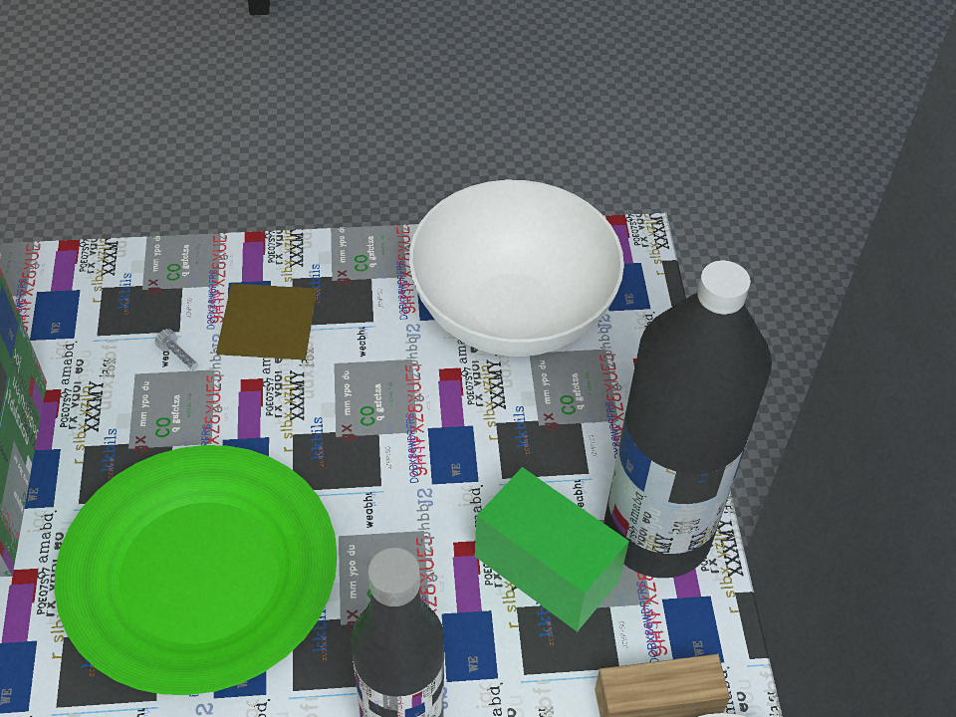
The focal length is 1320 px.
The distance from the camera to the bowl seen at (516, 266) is 1.22 metres.
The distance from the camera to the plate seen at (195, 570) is 1.03 metres.
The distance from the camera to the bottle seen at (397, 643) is 0.82 metres.
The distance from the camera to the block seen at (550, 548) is 0.98 metres.
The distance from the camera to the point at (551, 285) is 1.21 metres.
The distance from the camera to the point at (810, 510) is 1.58 metres.
